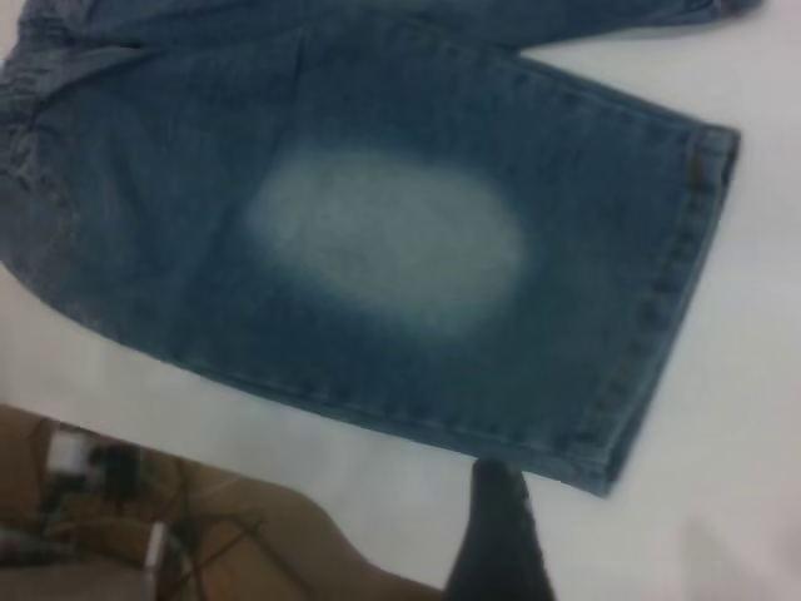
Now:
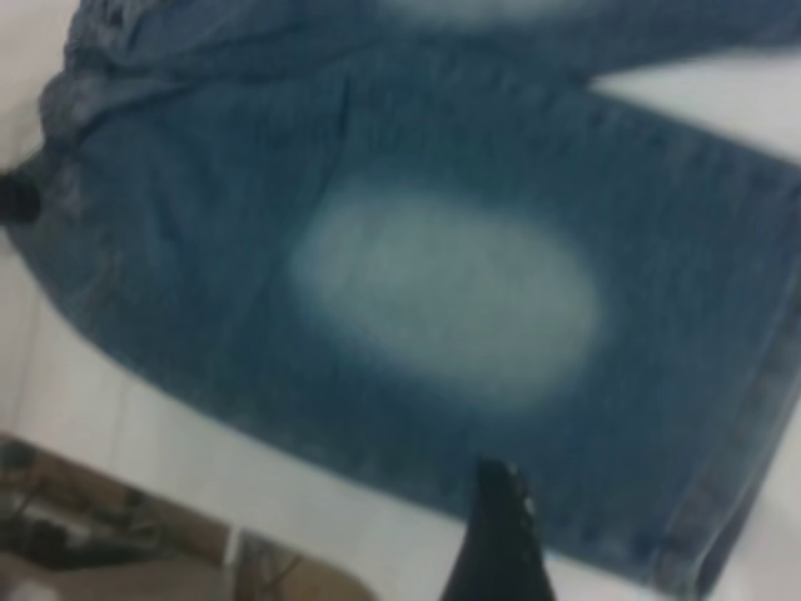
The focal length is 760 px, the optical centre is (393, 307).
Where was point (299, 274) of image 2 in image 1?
[253, 225]
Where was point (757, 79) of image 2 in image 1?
[654, 47]
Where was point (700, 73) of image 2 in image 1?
[607, 42]
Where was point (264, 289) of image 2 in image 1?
[220, 240]
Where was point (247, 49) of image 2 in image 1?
[202, 21]
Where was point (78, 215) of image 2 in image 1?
[36, 177]
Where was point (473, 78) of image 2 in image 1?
[412, 47]
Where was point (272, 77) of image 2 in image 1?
[226, 46]
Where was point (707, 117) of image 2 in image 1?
[613, 79]
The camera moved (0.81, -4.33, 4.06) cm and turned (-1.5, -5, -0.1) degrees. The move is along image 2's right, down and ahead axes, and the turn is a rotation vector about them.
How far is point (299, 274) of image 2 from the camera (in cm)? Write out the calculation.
Match in image 1: (253, 225)
Lens distortion: small
Corrected for the turn = (253, 225) rotated by (1.5, 5, 0.1) degrees = (320, 206)
Disparity in y = 206 - 274 = -68 px
Pixels from centre = 206 - 307 = -101 px
Depth = (focal length * move down - pixels from centre * move ahead) / disparity = (760 * (-4.33) - (-101) * 4.06) / (-68) = (-3290.8 - (-410.06)) / (-68) = -2880.74 / (-68) = 42.4 cm
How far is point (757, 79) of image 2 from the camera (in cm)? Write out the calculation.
Match in image 1: (654, 47)
Lens distortion: small
Corrected for the turn = (654, 47) rotated by (1.5, 5, 0.1) degrees = (734, 15)
Disparity in y = 15 - 79 = -64 px
Pixels from centre = 15 - 307 = -292 px
Depth = (focal length * move down - pixels from centre * move ahead) / disparity = (760 * (-4.33) - (-292) * 4.06) / (-64) = (-3290.8 - (-1185.52)) / (-64) = -2105.28 / (-64) = 32.9 cm
